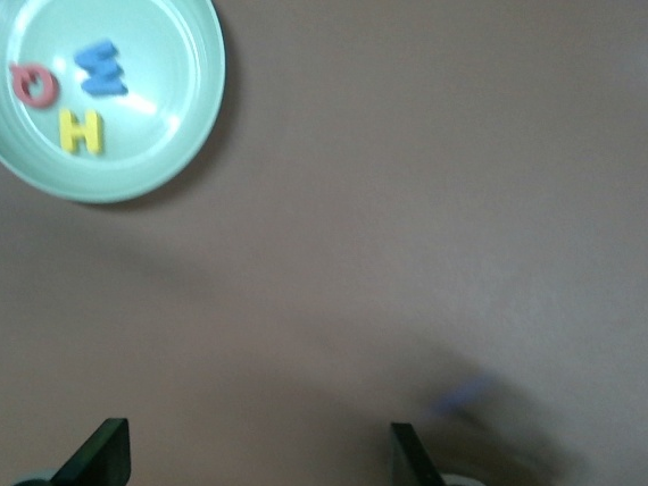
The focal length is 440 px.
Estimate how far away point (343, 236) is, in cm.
36.4
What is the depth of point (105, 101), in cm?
34.3
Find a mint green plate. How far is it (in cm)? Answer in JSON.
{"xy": [168, 40], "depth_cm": 33.7}
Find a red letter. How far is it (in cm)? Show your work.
Position in the image: (27, 74)
Opposite edges: (13, 86), (58, 86)
Apparent size = 58 - 13 = 45 px
Actual size ~ 3.5 cm
Depth = focal length * actual size / apparent size = 440 * 3.5 / 45 = 34.2 cm
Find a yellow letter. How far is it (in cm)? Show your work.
Position in the image: (73, 131)
Opposite edges: (60, 131), (101, 131)
Apparent size = 101 - 60 = 41 px
Actual size ~ 3.2 cm
Depth = focal length * actual size / apparent size = 440 * 3.2 / 41 = 34.3 cm
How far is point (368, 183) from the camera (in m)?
0.36
